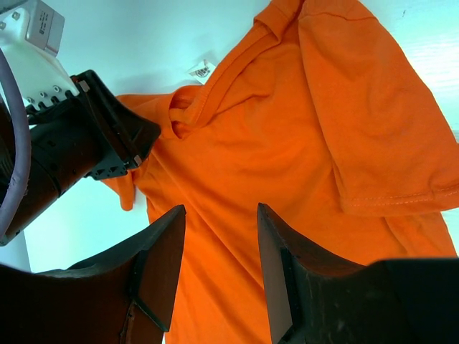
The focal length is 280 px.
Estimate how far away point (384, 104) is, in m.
0.252
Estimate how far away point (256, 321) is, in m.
0.374
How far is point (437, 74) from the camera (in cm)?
24.9
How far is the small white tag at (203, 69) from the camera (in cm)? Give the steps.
True size: about 2.5 cm
Edges: (195, 79), (209, 62)
Apparent size = sqrt((209 - 195)^2 + (79 - 62)^2) = 22 px
Depth = focal length * true size / apparent size = 280 * 2.5 / 22 = 31.8 cm
